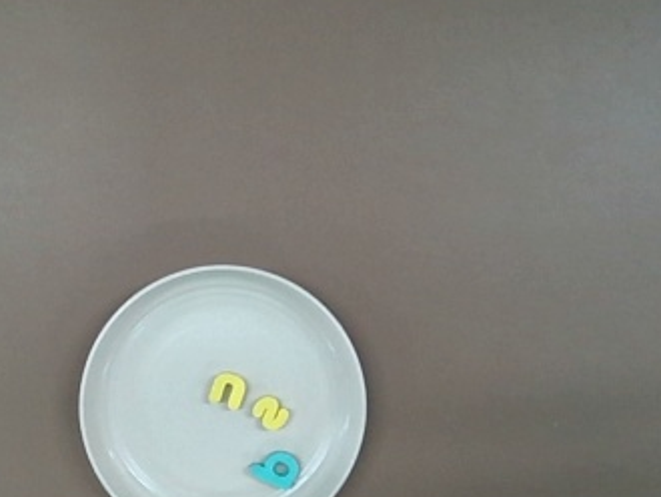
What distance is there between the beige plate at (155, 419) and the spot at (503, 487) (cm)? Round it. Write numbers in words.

twenty-six centimetres

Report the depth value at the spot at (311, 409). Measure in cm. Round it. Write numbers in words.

fifty-five centimetres

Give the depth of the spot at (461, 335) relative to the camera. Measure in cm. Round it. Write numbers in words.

fifty-seven centimetres

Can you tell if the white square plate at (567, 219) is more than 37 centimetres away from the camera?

no white square plate visible

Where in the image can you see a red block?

not in frame

